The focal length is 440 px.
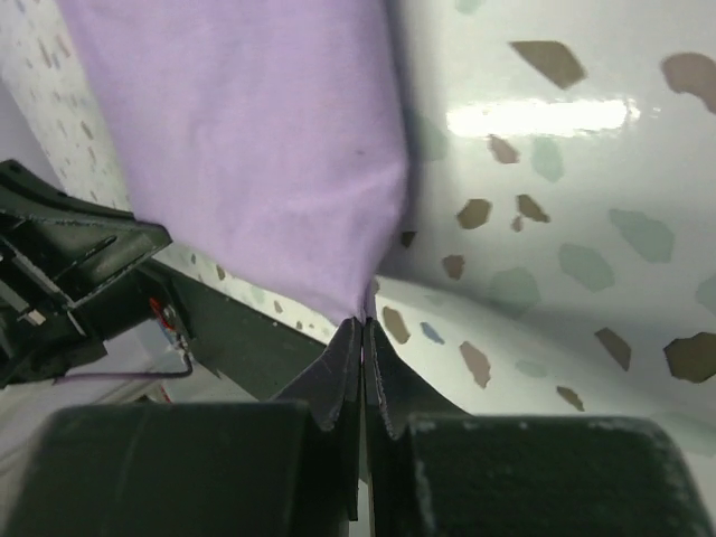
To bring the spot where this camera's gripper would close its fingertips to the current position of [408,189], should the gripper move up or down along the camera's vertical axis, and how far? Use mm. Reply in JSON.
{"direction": "up", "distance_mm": 47}

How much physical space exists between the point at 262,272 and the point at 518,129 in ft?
0.457

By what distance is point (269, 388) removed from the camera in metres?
0.352

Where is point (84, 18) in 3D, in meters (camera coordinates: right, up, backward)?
(-0.154, 0.140, -0.237)

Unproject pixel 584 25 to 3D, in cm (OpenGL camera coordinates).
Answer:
(4.5, 5.2, -9.0)

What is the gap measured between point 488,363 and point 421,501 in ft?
0.452

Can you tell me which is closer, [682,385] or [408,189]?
[682,385]

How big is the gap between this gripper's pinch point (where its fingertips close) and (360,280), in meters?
0.017

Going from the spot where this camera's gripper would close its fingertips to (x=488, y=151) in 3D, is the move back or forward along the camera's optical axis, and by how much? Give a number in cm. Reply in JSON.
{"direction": "back", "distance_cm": 2.9}

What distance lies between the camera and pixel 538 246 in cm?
12.3

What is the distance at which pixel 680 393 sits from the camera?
0.113 m

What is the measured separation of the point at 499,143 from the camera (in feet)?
0.382

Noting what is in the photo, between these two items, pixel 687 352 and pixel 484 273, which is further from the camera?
pixel 484 273

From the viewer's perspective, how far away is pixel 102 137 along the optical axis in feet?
1.218

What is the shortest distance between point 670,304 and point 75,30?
318 mm

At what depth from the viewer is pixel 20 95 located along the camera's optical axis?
538 millimetres

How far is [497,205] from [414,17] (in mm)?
55

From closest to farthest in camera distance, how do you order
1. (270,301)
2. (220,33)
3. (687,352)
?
(687,352), (220,33), (270,301)

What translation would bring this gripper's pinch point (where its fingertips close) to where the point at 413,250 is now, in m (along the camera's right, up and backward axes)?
(0.018, 0.027, -0.012)

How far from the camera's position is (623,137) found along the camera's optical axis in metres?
0.095

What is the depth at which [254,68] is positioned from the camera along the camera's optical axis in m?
0.158

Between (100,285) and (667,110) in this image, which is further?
(100,285)

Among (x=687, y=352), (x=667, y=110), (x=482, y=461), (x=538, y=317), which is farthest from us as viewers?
(x=538, y=317)

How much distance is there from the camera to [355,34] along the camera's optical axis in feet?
0.387

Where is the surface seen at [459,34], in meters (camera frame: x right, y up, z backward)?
(0.023, 0.061, -0.110)

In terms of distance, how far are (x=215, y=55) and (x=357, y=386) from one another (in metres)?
0.150

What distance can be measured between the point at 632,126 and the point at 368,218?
0.252 feet
